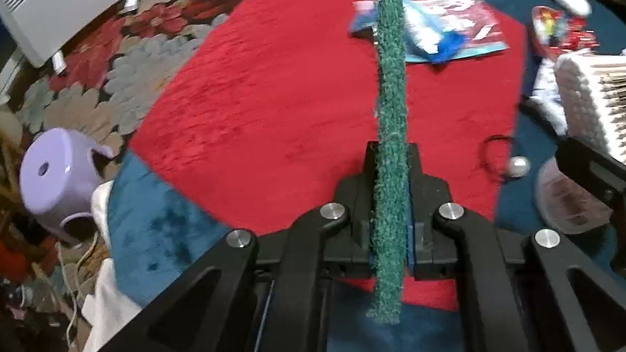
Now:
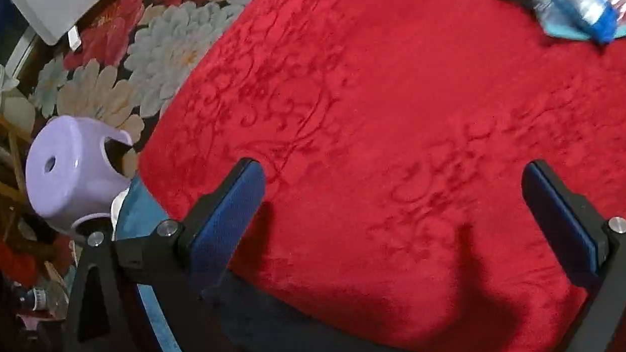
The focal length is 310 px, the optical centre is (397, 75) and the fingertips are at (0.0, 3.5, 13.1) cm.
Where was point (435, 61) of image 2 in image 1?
[301, 82]
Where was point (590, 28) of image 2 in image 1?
[424, 53]
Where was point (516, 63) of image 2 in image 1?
[356, 81]
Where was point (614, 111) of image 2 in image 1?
[442, 113]
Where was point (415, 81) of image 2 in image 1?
[288, 94]
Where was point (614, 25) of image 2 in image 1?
[457, 49]
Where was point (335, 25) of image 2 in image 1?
[247, 61]
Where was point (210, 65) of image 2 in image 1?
[173, 89]
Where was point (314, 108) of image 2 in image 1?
[231, 112]
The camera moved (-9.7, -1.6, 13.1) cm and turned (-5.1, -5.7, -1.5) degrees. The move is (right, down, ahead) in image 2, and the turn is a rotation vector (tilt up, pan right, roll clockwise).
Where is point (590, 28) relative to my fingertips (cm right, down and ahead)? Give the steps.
Same point in image 1: (424, 53)
Lens distortion: too large to triangulate
Depth by eye: about 23.3 cm
Right of the camera: about 17.1 cm
Down from the camera: about -4.1 cm
Offset = (right, down, depth) - fingertips = (17.1, -4.1, 23.3) - (0.0, 3.5, 13.1) = (17.1, -7.6, 10.2) cm
Between the fingers? no
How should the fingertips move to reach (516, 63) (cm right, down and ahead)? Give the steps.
Same point in image 1: (356, 81)
Lens distortion: small
With the camera's turn undone = (356, 81) rotated by (5.1, 5.7, 1.5) degrees = (387, 53)
Disparity in x = 387 - 516 = -129 px
Pixels from centre = 387 - 397 = -10 px
Depth = (focal length * move right - pixels from centre * move ahead) / disparity = (310 * (-9.7) - (-10) * 13.1) / (-129) = (-3007 - (-131)) / (-129) = -2876 / (-129) = 22.3 cm
Right of the camera: about 9.1 cm
Down from the camera: about -0.9 cm
Offset = (right, down, depth) - fingertips = (9.1, -0.9, 22.3) - (0.0, 3.5, 13.1) = (9.1, -4.4, 9.2) cm
Between the fingers? no
